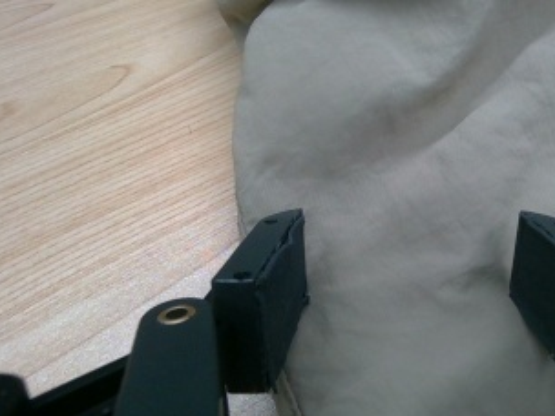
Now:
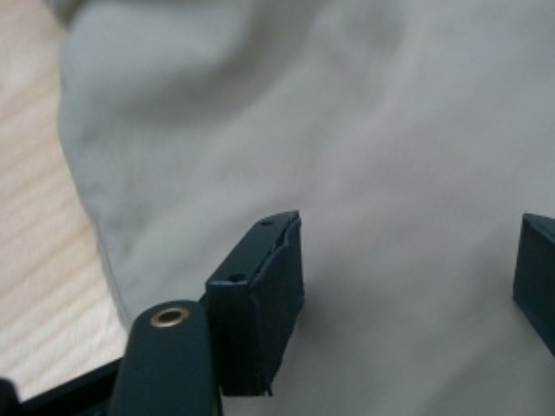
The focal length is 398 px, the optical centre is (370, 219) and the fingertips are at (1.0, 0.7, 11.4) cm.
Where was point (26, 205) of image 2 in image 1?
[152, 208]
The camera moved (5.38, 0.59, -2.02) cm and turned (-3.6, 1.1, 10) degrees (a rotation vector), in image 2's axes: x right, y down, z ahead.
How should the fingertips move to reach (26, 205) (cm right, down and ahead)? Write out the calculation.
In image 1: (152, 208)
Lens distortion: small
Corrected for the turn = (152, 208) rotated by (3.6, -1.1, -10) degrees = (141, 222)
Disparity in x = 141 - 26 = 115 px
Pixels from centre = 141 - 370 = -229 px
Depth = (focal length * move right - pixels from centre * move ahead) / disparity = (398 * 5.38 - (-229) * (-2.02)) / 115 = (2141.24 - 462.58) / 115 = 1678.66 / 115 = 14.6 cm
Right of the camera ~ -12.8 cm
Down from the camera ~ -0.5 cm
From the fingertips = (right, down, depth) - fingertips = (-12.8, -0.5, 14.6) - (1.0, 0.7, 11.4) = (-13.8, -1.2, 3.2) cm
Would the fingertips close on that exact spot? no
